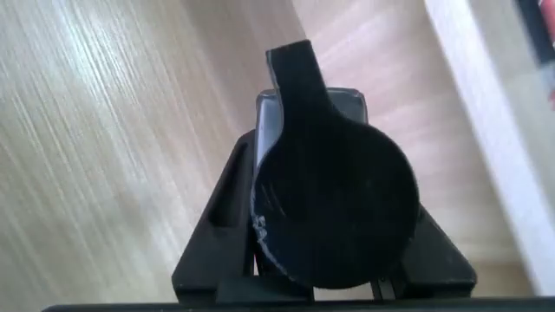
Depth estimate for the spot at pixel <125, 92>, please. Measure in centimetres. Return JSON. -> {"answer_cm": 30.2}
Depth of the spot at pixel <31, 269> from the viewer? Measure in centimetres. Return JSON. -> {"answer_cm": 23.0}
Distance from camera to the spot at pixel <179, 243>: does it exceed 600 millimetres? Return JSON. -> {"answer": false}
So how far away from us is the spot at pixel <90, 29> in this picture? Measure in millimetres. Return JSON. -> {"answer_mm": 293}
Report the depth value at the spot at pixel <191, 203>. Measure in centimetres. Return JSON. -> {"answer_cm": 32.3}
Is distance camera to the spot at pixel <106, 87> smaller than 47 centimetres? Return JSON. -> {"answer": true}
